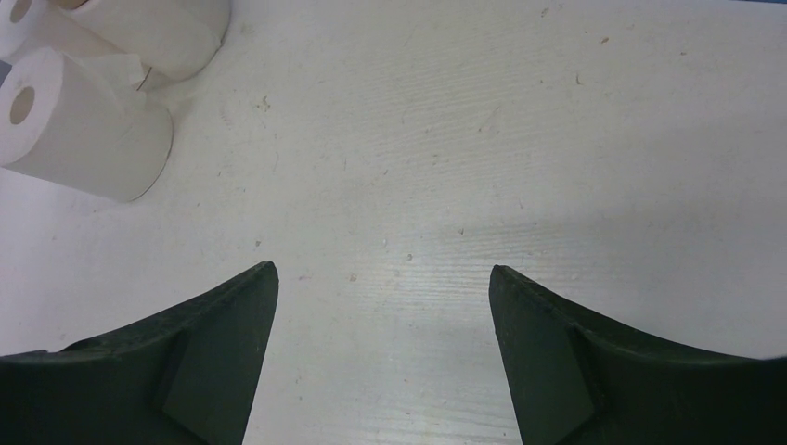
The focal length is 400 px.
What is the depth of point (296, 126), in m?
0.336
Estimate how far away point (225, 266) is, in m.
0.331
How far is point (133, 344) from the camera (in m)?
0.074
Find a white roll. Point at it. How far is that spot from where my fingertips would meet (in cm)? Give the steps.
Where the fingertips would meet: pixel (382, 271), depth ≈ 14.9 cm
White roll: pixel (85, 136), depth ≈ 33.3 cm
Ahead = object depth - fingertip depth = 33.3 - 14.9 = 18.4 cm
Right of the fingertips ≈ -25.2 cm
Down from the fingertips ≈ -9.0 cm
Total distance = √(ahead² + right² + down²) = √(18.4² + (-25.2)² + (-9.0)²) = 32.5 cm
